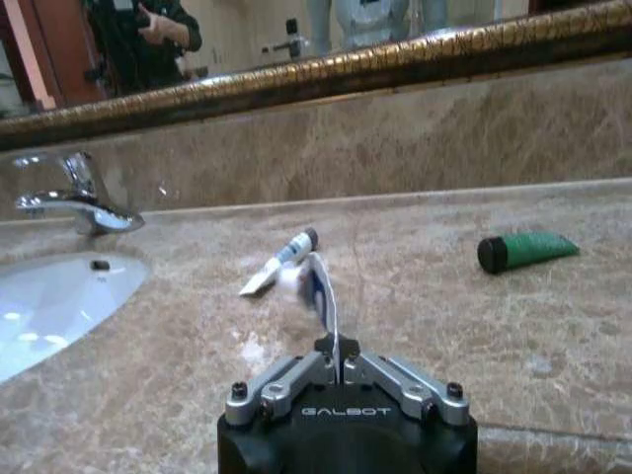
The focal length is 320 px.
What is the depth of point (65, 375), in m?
0.292
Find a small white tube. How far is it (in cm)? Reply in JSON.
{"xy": [280, 261], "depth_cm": 37.5}
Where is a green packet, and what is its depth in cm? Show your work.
Pixel: (523, 251)
Edge pixels: (478, 259), (566, 238)
Size in the image = √((566 − 478)² + (259 − 238)²) = 90 px
True size ≈ 9.3 cm
Depth = focal length × true size / size in the image = 320 × 9.3 / 90 = 33.1 cm
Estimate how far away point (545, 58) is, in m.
0.440
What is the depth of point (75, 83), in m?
2.072
